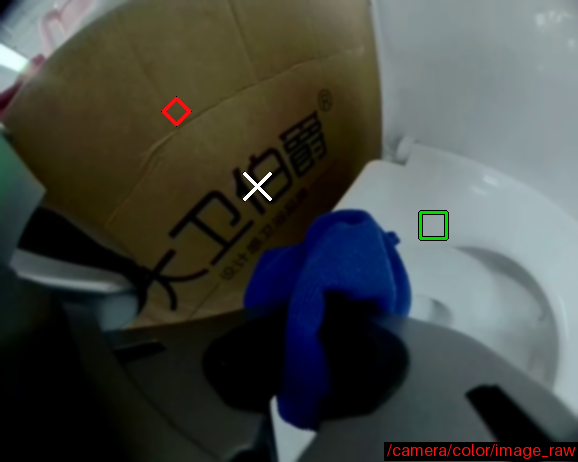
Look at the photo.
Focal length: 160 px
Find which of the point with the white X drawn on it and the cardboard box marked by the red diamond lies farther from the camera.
The point with the white X drawn on it.
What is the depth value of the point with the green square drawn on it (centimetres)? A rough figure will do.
11 cm.
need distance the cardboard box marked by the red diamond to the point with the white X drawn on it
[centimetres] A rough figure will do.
13 cm.
